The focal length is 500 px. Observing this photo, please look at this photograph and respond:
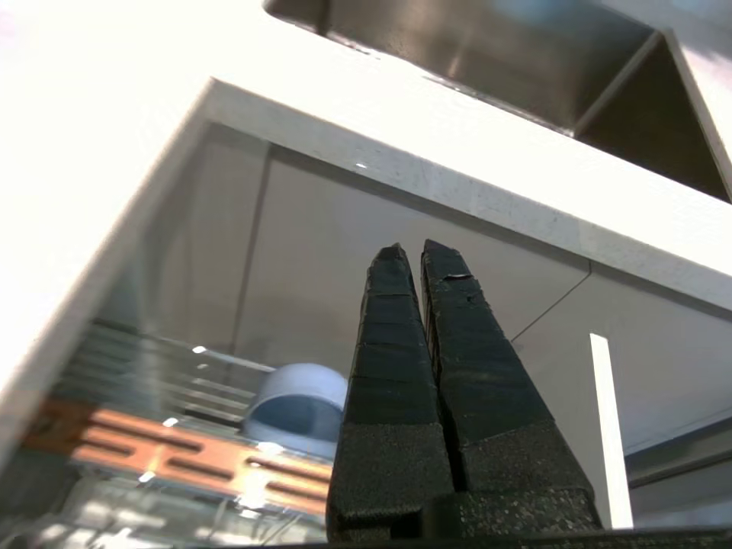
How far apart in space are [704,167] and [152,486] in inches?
27.44

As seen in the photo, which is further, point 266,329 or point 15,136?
point 266,329

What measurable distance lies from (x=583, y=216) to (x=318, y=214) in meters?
0.23

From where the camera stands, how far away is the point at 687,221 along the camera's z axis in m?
0.46

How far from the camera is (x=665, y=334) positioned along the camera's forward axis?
515 mm

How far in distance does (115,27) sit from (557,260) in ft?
1.35

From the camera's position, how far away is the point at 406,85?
0.45m

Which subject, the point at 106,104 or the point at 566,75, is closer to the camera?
the point at 106,104

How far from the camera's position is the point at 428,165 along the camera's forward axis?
1.312 feet

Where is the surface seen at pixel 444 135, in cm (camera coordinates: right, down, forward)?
(6.5, -11.8, 42.2)

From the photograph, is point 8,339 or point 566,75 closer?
point 8,339

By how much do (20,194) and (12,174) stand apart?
1.5 cm

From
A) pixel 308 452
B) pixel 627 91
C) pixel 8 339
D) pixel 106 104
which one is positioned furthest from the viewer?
pixel 627 91

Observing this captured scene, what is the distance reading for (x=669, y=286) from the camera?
1.460 feet

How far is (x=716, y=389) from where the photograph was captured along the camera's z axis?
1.915 feet

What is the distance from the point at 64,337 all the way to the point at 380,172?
24.9 cm

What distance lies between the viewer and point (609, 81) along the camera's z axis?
0.82 meters

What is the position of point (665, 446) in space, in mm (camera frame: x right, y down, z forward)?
(459, 264, 748)

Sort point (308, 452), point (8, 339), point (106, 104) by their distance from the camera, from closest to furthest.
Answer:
point (8, 339)
point (106, 104)
point (308, 452)

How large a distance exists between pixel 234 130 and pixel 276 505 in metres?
0.34

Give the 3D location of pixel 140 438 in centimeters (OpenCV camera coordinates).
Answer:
(-20.8, 15.1, 46.0)

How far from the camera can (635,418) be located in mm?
666

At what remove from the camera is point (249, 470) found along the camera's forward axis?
48.2 cm
